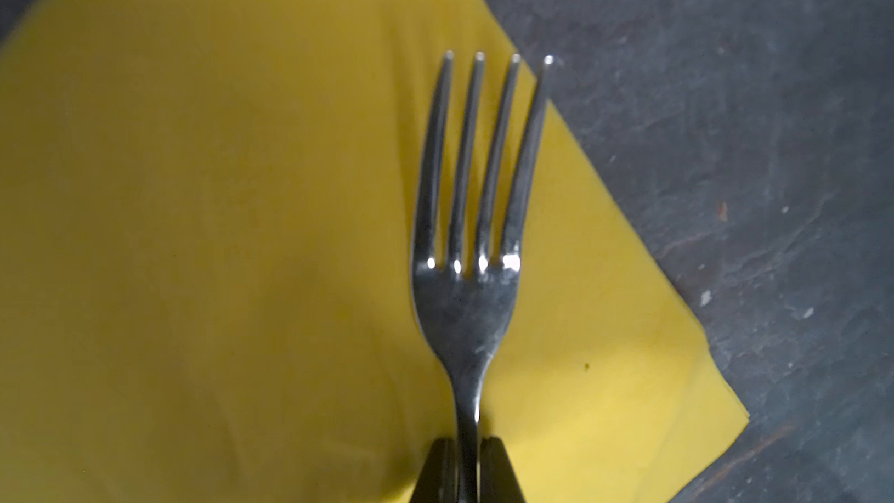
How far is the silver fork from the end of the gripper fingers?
4.4 centimeters
